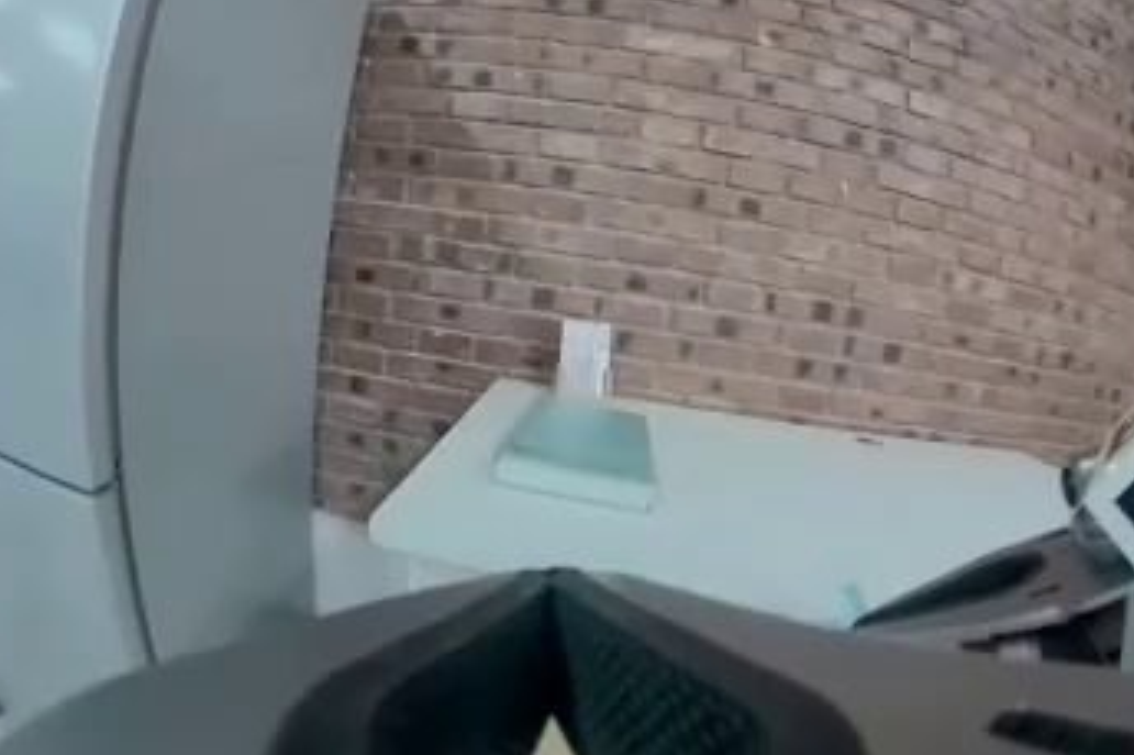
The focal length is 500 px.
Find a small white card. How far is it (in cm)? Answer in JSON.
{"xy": [585, 361], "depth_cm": 88.6}
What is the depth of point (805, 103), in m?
0.855
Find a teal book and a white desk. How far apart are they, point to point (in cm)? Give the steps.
Teal book: pixel (578, 453), depth ≈ 53.6 cm
White desk: pixel (875, 509), depth ≈ 55.8 cm
Offset across the image ≈ 40.4 cm
Depth offset = 55.8 − 53.6 = 2.2 cm
Total distance = √(offset across the image² + depth offset²) = √(40.4² + 2.2²) = 40.5 cm
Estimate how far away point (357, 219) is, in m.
0.946
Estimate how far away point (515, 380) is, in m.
0.960
